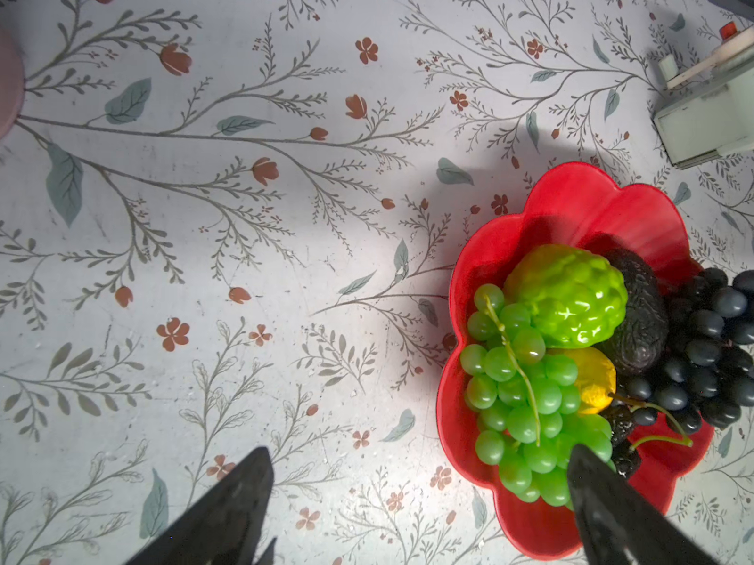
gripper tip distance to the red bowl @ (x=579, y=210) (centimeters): 22
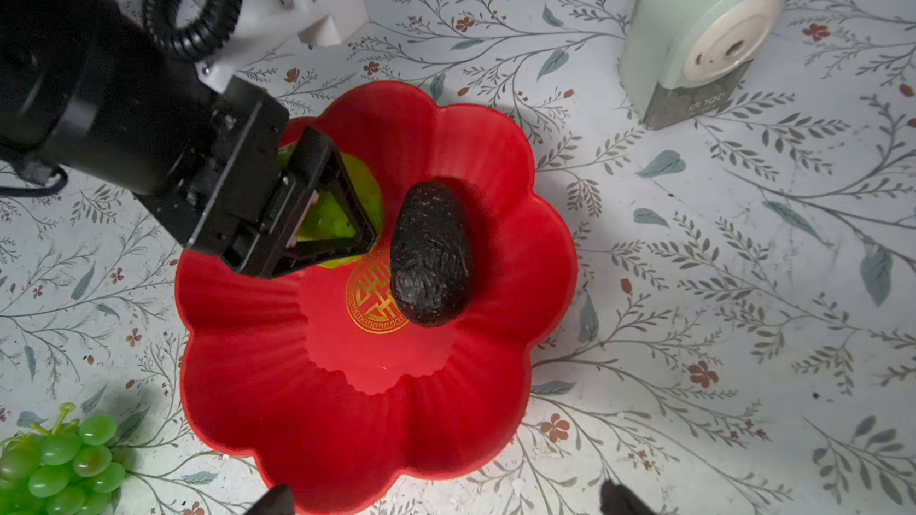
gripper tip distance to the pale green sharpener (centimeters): 25
